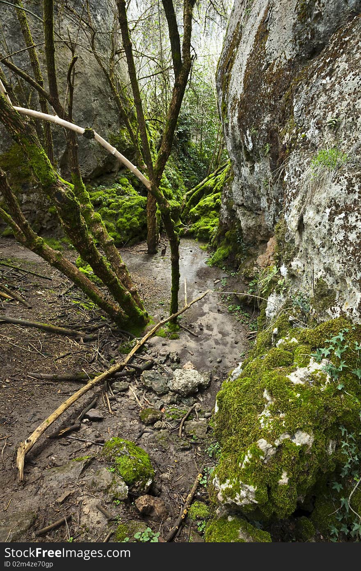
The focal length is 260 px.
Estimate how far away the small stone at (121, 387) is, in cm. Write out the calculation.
Edge pixels: (111, 387), (129, 386)
Actual span ≈ 31.3 cm
Apparent span = √((129 - 111)² + (387 - 386)²) = 18 px
Distance = focal length × actual span / apparent span = 260 × 31.3 / 18 = 452.1 cm
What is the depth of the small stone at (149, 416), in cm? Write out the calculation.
Edge pixels: (138, 416), (162, 416)
Actual span ≈ 35.7 cm
Apparent span = 162 - 138 = 24 px
Distance = focal length × actual span / apparent span = 260 × 35.7 / 24 = 386.8 cm
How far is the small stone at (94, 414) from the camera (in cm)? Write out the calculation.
Edge pixels: (85, 413), (103, 416)
Actual span ≈ 27.8 cm
Apparent span = √((103 - 85)² + (416 - 413)²) = 18 px
Distance = focal length × actual span / apparent span = 260 × 27.8 / 18 = 401.6 cm
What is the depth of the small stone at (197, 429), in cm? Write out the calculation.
Edge pixels: (183, 429), (207, 429)
Actual span ≈ 35.8 cm
Apparent span = 207 - 183 = 24 px
Distance = focal length × actual span / apparent span = 260 × 35.8 / 24 = 387.8 cm
